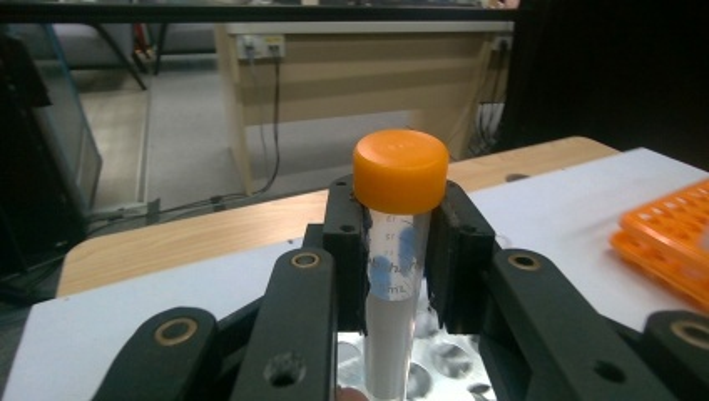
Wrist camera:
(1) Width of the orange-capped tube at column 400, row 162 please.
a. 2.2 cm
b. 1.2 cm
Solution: a. 2.2 cm
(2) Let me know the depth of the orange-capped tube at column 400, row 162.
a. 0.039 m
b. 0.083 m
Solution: b. 0.083 m
